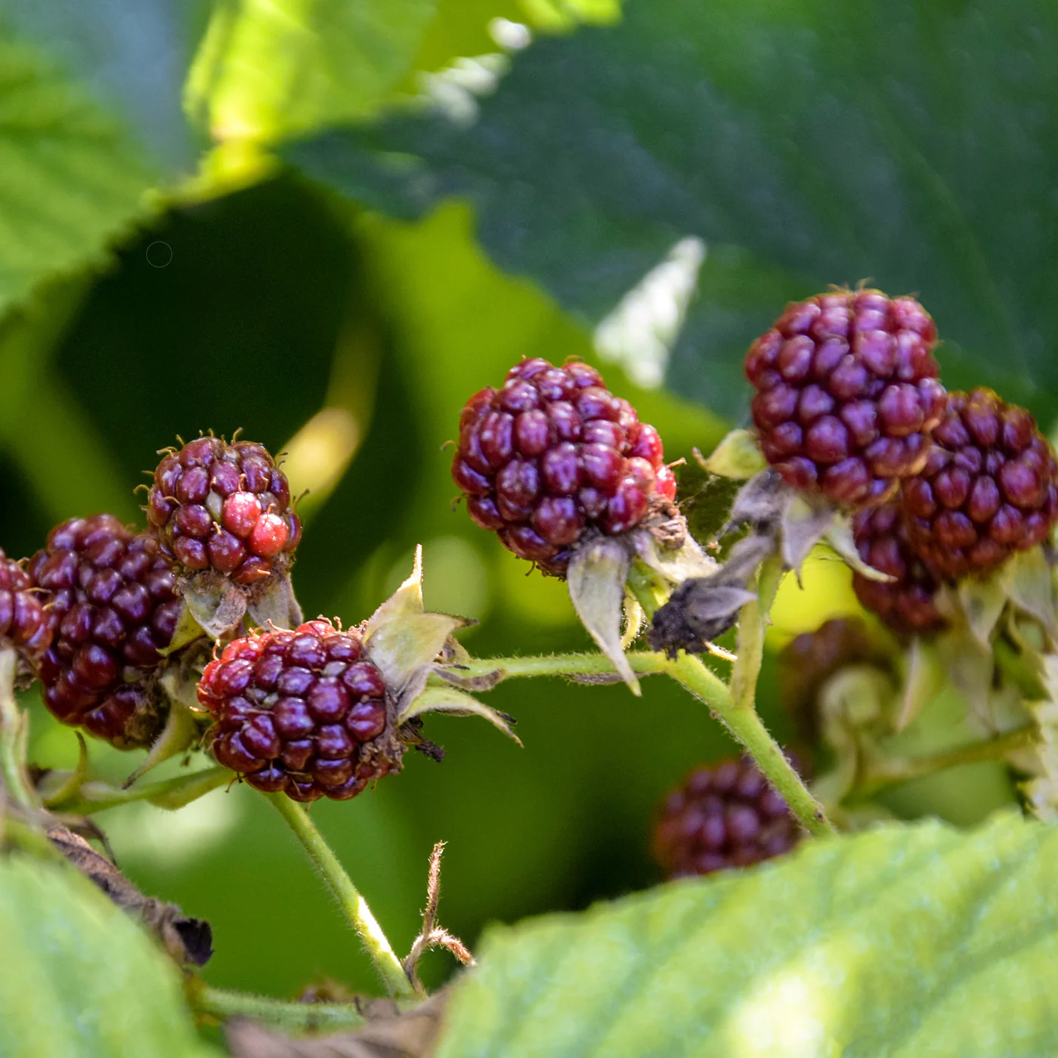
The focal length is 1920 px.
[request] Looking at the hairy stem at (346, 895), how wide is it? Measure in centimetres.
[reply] 0.2 centimetres wide.
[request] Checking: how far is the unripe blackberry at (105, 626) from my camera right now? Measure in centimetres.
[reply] About 15.9 centimetres from the camera.
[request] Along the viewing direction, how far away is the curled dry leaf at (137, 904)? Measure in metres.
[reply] 0.142 metres from the camera.
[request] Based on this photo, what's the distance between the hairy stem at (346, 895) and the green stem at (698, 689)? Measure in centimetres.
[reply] 3.3 centimetres
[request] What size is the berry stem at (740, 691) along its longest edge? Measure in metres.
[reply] Around 0.026 metres long.
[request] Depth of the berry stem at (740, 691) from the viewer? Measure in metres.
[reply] Roughly 0.157 metres from the viewpoint.
